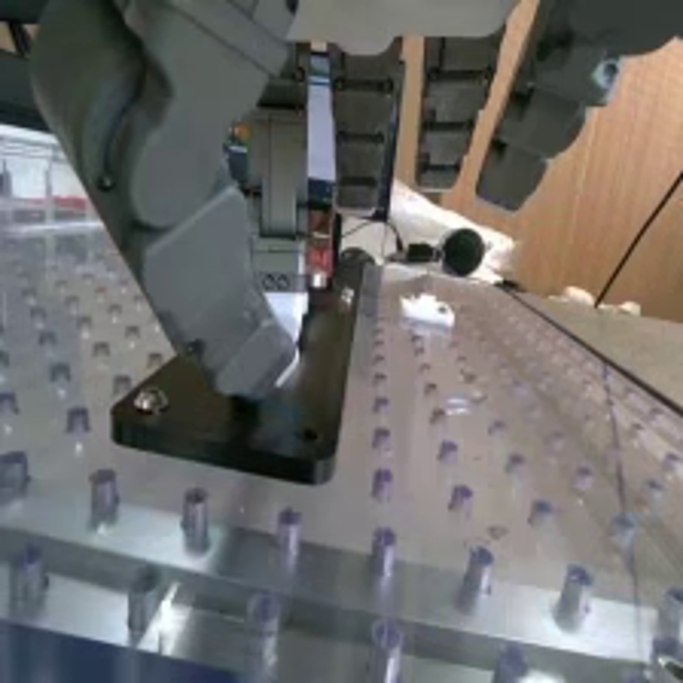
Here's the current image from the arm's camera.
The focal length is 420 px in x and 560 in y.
the smaller nut at [150, 400] or the point at [400, 638] in front = point at [400, 638]
camera distance the point at [327, 147] minus the point at [556, 654] (m) = 1.08
the point at [440, 245] z distance from camera (m) = 1.15
the point at [565, 547] depth (m) = 0.12
